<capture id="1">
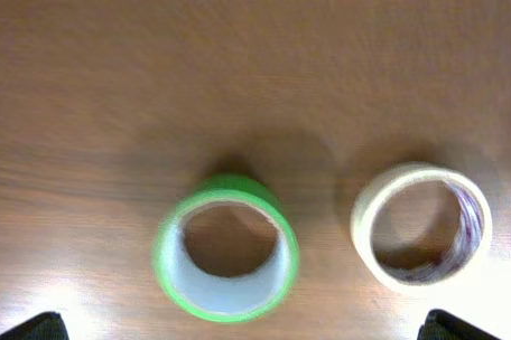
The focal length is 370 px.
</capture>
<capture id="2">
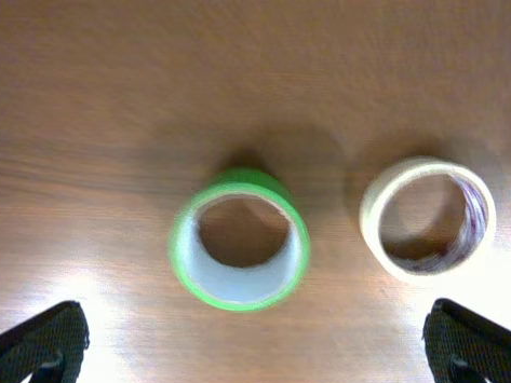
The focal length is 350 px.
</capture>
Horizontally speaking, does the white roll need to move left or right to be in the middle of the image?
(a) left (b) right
(a)
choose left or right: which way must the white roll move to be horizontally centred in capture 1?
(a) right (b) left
(b)
